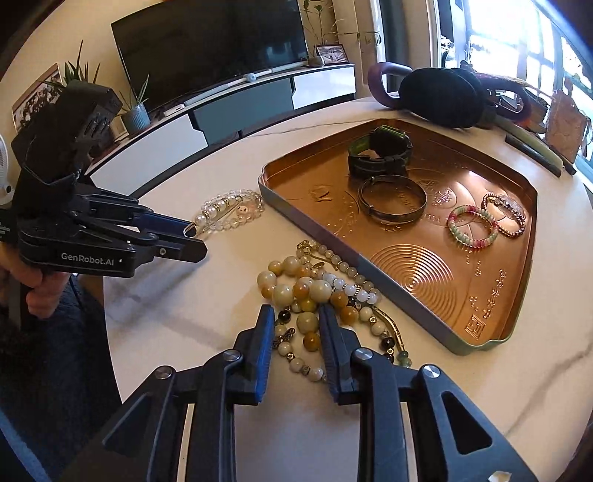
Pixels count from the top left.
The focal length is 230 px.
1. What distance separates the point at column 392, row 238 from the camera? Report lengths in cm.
16.1 centimetres
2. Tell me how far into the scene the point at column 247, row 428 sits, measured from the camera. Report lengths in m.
0.095 metres
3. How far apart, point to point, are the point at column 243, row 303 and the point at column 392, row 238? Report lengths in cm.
11.7 centimetres
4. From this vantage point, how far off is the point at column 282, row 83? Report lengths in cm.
101.3 centimetres
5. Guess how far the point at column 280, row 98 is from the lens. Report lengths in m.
1.074 metres
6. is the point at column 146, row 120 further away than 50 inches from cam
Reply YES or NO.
NO
